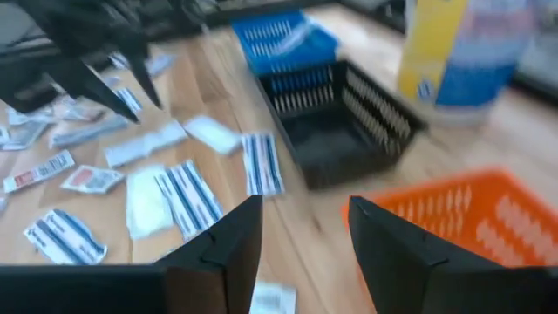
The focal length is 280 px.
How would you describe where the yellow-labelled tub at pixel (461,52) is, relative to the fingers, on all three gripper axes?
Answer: 15 cm to the right, 6 cm up, 17 cm forward
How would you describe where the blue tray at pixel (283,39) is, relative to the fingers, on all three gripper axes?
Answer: 1 cm to the left, 7 cm up, 40 cm forward
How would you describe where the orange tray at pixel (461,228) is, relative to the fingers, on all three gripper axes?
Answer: 12 cm to the right, 6 cm down, 8 cm forward
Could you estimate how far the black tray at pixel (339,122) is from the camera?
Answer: 32 cm
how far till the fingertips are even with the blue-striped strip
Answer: 17 cm
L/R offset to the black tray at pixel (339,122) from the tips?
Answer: 6 cm to the right
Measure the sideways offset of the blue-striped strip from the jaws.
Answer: 3 cm to the left
